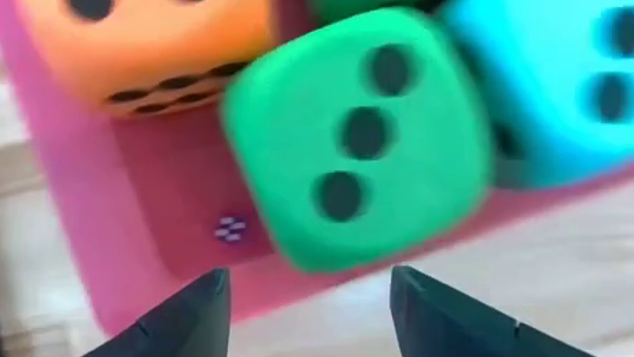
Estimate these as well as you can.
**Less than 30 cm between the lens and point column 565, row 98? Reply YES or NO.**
YES

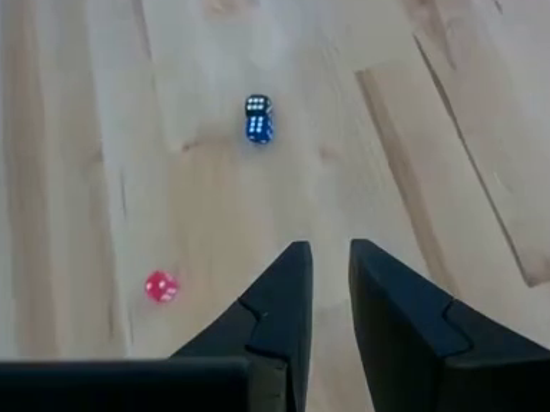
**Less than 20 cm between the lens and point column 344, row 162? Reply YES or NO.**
NO

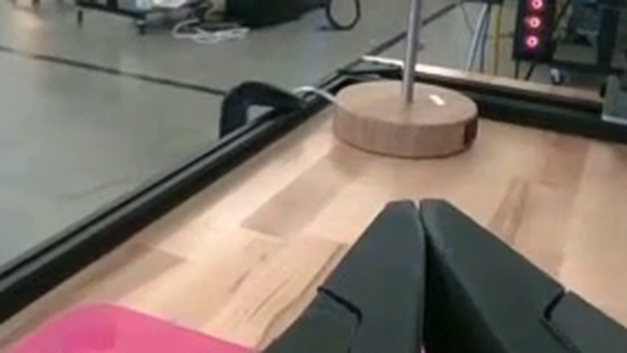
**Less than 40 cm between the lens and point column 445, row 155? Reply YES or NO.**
NO

